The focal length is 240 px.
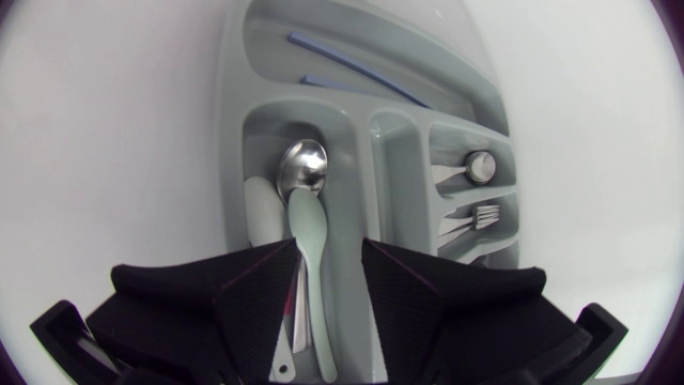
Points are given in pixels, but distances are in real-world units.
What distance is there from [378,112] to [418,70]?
14.1 cm

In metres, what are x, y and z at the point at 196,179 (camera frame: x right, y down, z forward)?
(-0.071, -0.001, 0.113)

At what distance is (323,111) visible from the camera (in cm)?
12.1

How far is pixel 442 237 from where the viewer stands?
0.22 m

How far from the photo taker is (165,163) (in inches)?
4.08

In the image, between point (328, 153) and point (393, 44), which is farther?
point (393, 44)

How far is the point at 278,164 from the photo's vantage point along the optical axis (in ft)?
0.44

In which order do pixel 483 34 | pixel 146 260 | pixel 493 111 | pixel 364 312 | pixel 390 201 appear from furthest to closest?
pixel 483 34
pixel 493 111
pixel 390 201
pixel 364 312
pixel 146 260

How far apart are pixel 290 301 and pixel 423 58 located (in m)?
0.24

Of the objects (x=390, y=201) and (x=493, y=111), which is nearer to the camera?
(x=390, y=201)

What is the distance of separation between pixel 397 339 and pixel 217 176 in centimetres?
9.8

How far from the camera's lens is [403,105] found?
14.3 centimetres

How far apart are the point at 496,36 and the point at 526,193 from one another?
0.43 meters

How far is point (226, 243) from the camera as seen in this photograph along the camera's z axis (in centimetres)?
8.9

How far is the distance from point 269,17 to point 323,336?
216mm

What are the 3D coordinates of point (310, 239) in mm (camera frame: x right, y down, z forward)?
(-12, 33, 133)

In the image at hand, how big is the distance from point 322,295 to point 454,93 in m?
0.29

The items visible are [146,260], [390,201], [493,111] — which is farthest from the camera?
[493,111]

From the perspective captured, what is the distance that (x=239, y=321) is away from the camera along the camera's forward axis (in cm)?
5.9

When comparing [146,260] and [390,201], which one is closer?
[146,260]

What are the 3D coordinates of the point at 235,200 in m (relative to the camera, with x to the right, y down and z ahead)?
(-0.039, 0.008, 0.093)

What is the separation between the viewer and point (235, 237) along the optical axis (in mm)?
91

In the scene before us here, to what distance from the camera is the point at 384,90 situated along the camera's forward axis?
0.20 meters
